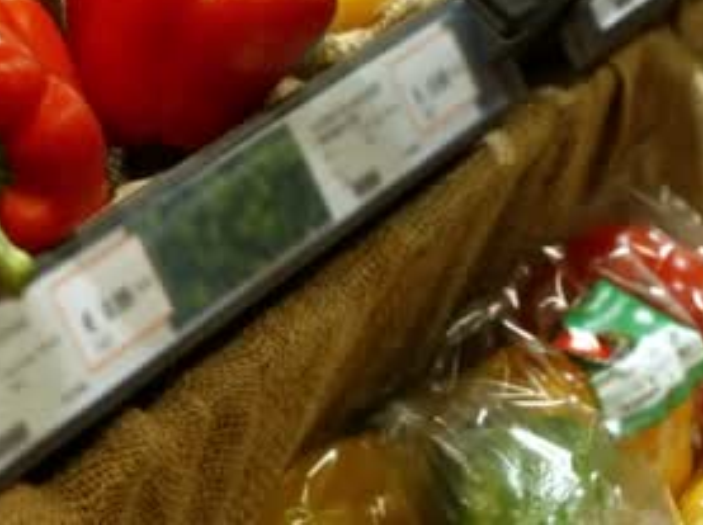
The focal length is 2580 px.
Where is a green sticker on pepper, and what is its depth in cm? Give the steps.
Position in the image: (635, 358)
Edges: (582, 300), (678, 404)
Apparent size = sqrt((678 - 582)^2 + (404 - 300)^2) = 142 px
True size: about 4.8 cm
Distance = focal length * true size / apparent size = 2580 * 4.8 / 142 = 87.2 cm
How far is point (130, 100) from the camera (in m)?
0.796
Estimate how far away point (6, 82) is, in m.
0.708
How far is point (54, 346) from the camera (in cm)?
71.5
